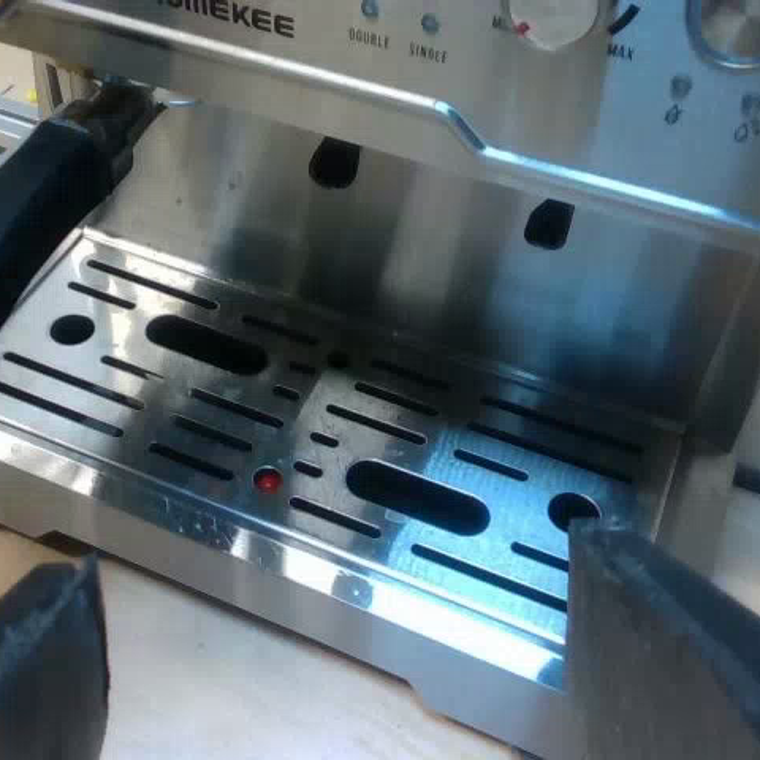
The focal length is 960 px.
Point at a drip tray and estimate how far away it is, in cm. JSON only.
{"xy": [371, 491], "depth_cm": 37.5}
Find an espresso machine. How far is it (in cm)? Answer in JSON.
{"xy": [431, 288], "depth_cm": 39.4}
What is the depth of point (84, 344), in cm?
41.1
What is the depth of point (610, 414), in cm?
39.1
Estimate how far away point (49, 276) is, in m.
0.44
